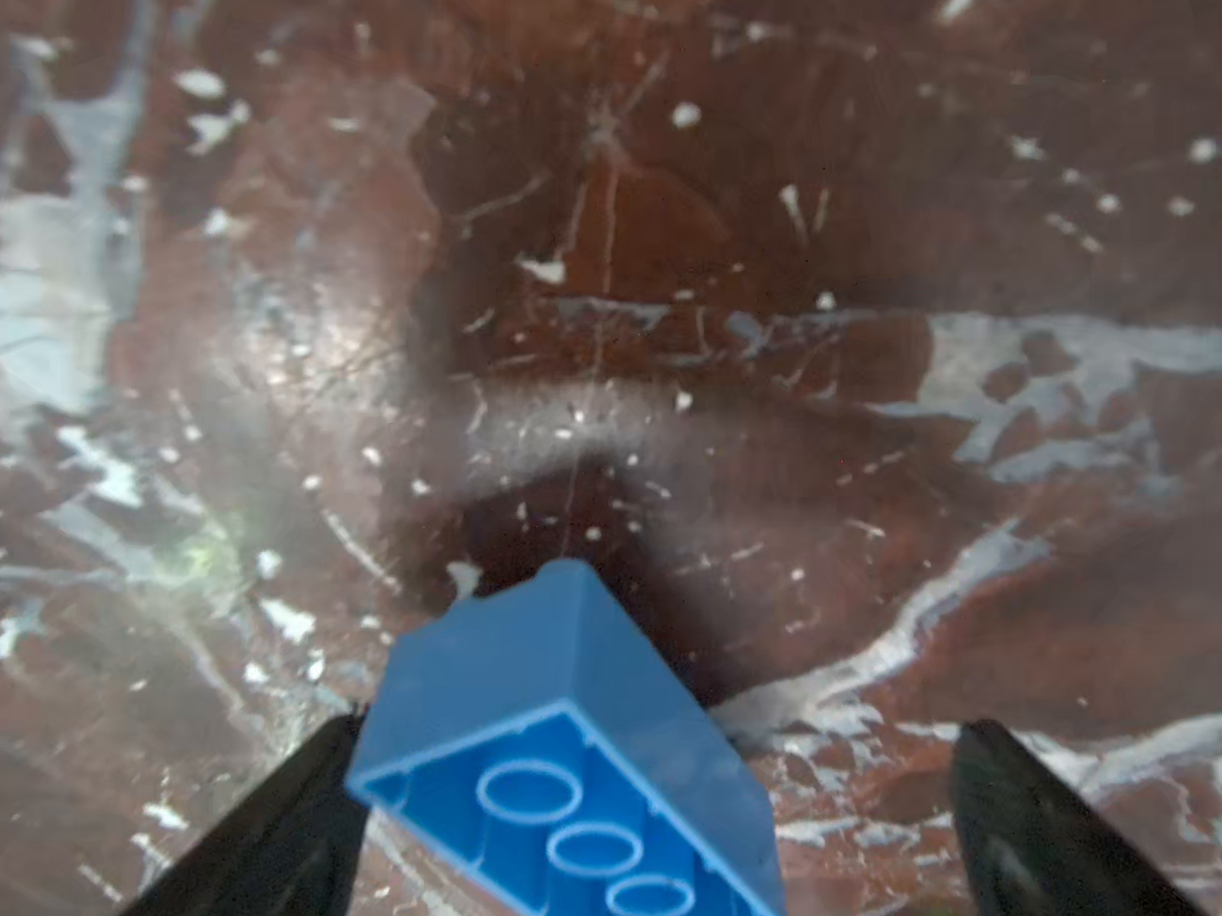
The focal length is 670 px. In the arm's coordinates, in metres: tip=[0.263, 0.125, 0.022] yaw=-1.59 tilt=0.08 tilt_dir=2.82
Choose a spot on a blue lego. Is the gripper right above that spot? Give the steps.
Blue lego: pixel (541, 751)
Where the gripper would land: (644, 750)
Error right in the image ≈ -0.012 m
Error up in the image ≈ 0.013 m
Image right, in the arm's axes = (cos(yaw), sin(yaw)) = (cos(-1.59), sin(-1.59)) = (-0.019, -1.000)
Image up, in the arm's axes = (-sin(yaw), cos(yaw)) = (1.000, -0.019)
Move = error right · image right + error up · image up = -0.012 · (-0.019, -1.000) + 0.013 · (1.000, -0.019) = (0.013, 0.012) m
New position = tip + move = (0.263, 0.125) + (0.013, 0.012) = (0.276, 0.137) m
Length of the move = √(0.013² + 0.012²) = 0.018 m
Lined up (within 0.02 m)? 0.018 < 0.02, so yes
